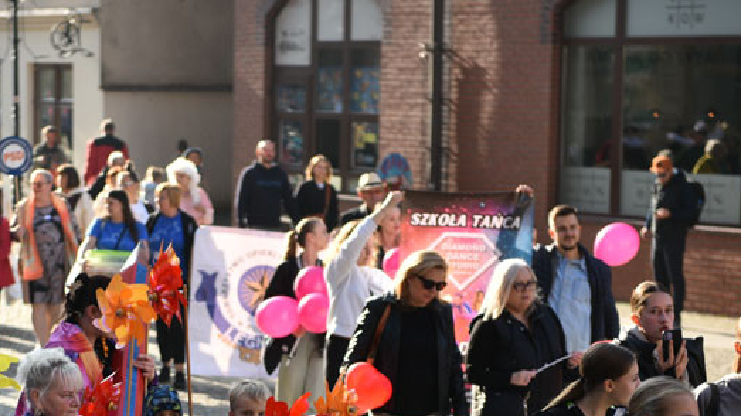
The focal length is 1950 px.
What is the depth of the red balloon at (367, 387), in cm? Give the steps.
Edge pixels: (357, 362), (379, 407)
True size ≈ 22.1 cm
Size in pixels = √((379 − 357)² + (407 − 362)²) = 50 px
Distance = focal length × true size ÷ size in pixels = 1950 × 22.1 ÷ 50 = 861.9 cm
